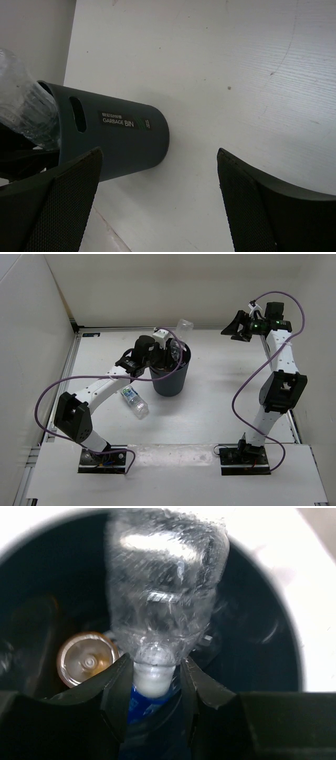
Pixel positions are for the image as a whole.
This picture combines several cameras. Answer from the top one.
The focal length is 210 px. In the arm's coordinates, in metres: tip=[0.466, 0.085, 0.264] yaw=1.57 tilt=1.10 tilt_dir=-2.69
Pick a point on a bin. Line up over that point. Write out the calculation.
Bin: pixel (121, 141)
Spot straight below the gripper: (262, 144)
Offset right in the image ≈ -0.188 m
Offset up in the image ≈ 0.003 m
Image right, in the arm's axes = (cos(yaw), sin(yaw)) = (cos(1.57), sin(1.57)) = (0.001, 1.000)
Image up, in the arm's axes = (-sin(yaw), cos(yaw)) = (-1.000, 0.001)
Move = offset right · image right + offset up · image up = -0.188 · (0.001, 1.000) + 0.003 · (-1.000, 0.001) = (-0.003, -0.188) m
Target = tip + move = (0.466, 0.085) + (-0.003, -0.188) = (0.463, -0.103) m
Length of the move = √((-0.003)² + (-0.188)²) = 0.188 m
Lined up before moving (within 0.02 m)? 0.188 ≥ 0.02, so no
